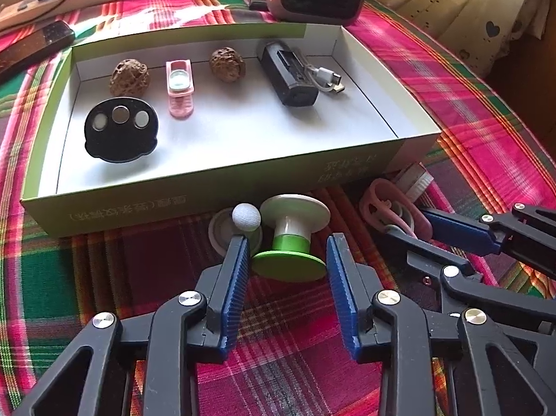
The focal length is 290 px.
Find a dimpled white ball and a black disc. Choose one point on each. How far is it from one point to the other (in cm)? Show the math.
Dimpled white ball: pixel (246, 216), depth ≈ 11.8 cm
Black disc: pixel (121, 130), depth ≈ 14.7 cm
Gap across the image ≈ 8.8 cm
Depth gap = 14.7 − 11.8 = 2.9 cm
Distance = √(gap across the image² + depth gap²) = √(8.8² + 2.9²) = 9.3 cm
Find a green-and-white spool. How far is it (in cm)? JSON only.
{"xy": [293, 239], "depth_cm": 12.1}
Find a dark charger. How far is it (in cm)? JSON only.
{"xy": [290, 73], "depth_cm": 20.4}
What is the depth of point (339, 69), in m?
0.259
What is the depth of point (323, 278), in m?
0.138
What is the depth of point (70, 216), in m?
0.106
